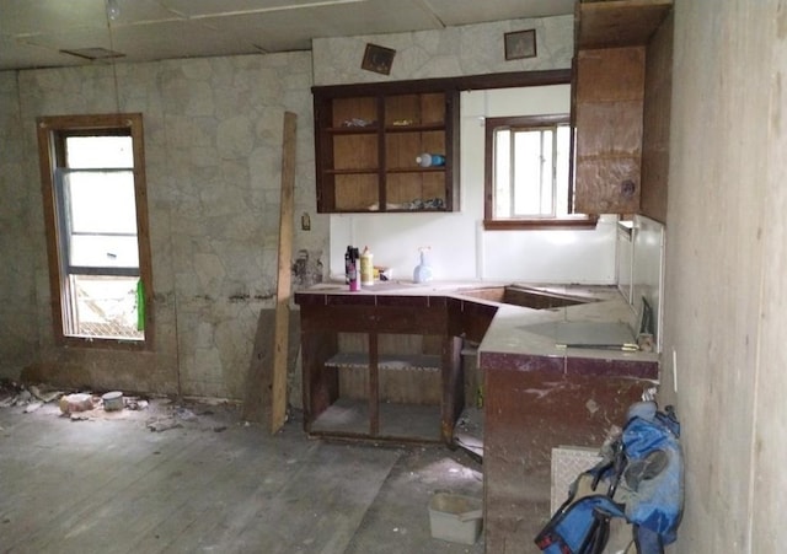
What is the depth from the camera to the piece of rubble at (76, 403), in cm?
441.0
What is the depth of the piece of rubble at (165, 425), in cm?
418.4
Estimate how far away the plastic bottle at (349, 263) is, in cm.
374.4
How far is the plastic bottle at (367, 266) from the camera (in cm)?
383.4
